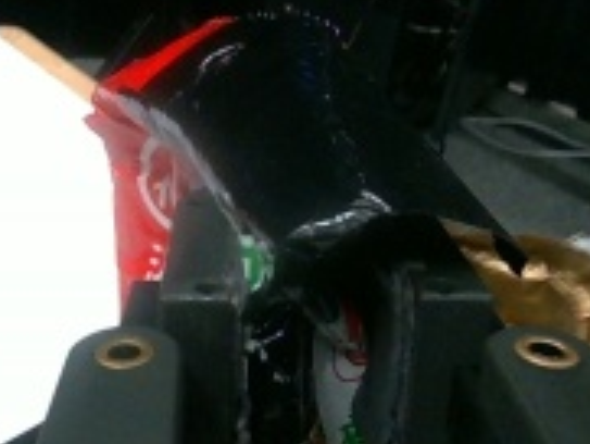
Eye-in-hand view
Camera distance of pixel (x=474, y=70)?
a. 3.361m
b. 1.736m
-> b. 1.736m
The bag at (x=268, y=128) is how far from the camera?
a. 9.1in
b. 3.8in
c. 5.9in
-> b. 3.8in
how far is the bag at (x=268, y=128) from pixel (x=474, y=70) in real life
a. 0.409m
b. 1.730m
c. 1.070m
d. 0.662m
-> b. 1.730m
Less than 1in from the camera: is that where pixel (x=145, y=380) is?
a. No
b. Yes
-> a. No
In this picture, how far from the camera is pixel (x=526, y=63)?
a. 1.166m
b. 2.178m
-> b. 2.178m
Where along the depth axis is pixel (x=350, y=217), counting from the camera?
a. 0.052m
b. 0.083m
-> b. 0.083m
